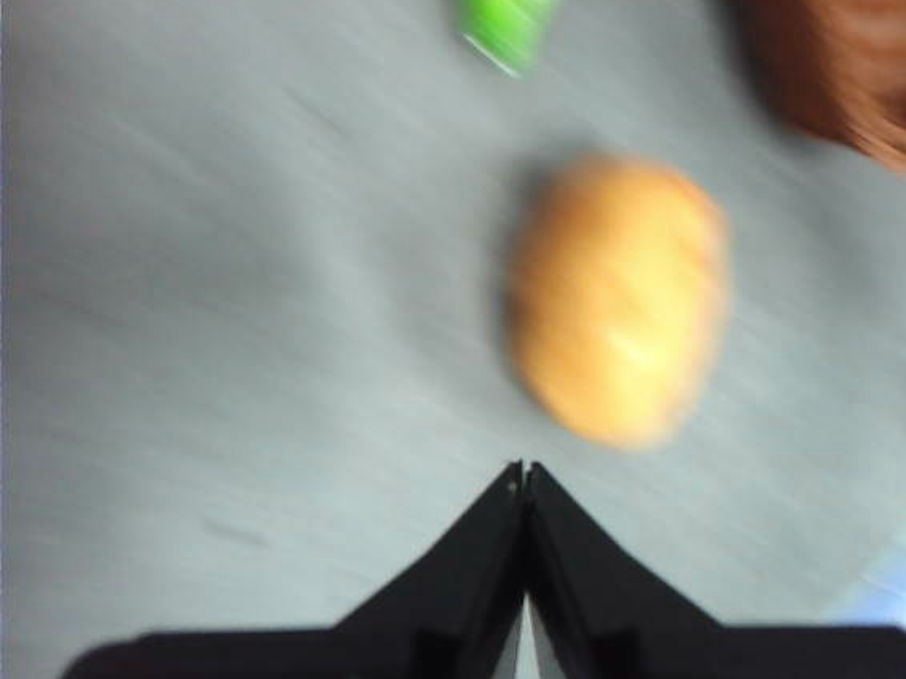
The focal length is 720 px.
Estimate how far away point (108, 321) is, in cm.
18.2
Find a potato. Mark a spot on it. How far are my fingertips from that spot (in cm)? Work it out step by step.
Where the fingertips would meet: pixel (523, 487), depth ≈ 13.3 cm
Potato: pixel (617, 279), depth ≈ 21.3 cm
Forward = object depth - fingertip depth = 21.3 - 13.3 = 8.0 cm
Right of the fingertips ≈ 2.7 cm
Down from the fingertips ≈ -4.5 cm
Distance = √(forward² + right² + down²) = √(8.0² + 2.7² + (-4.5)²) = 9.6 cm
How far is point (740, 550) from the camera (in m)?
0.298
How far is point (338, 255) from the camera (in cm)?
21.5
